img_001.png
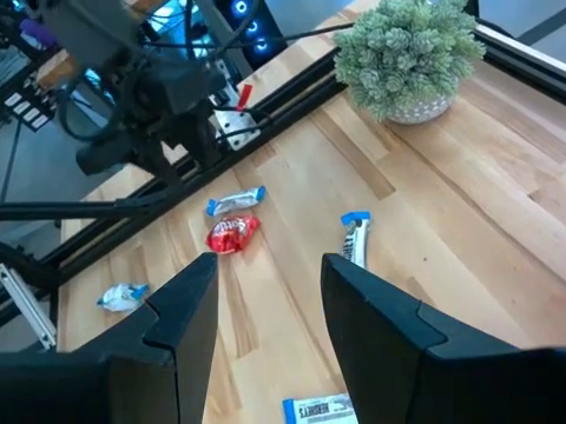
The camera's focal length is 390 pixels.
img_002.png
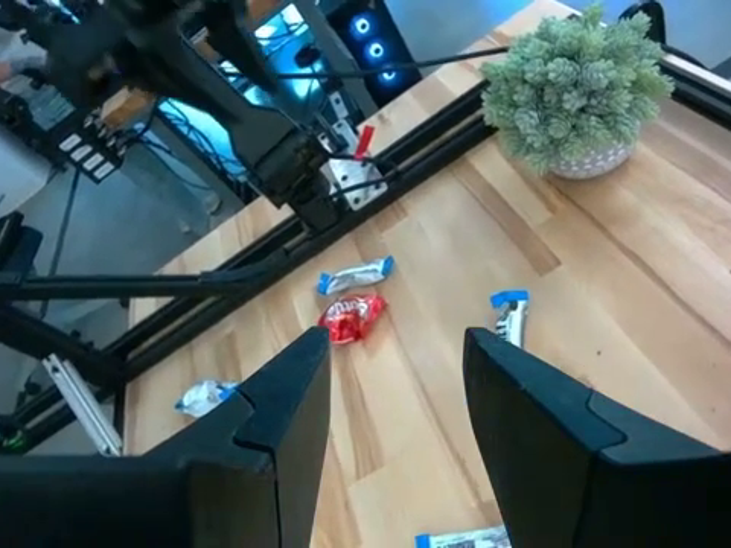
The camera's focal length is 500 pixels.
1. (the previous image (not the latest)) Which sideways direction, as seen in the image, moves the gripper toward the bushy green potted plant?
right
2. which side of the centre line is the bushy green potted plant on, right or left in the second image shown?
right
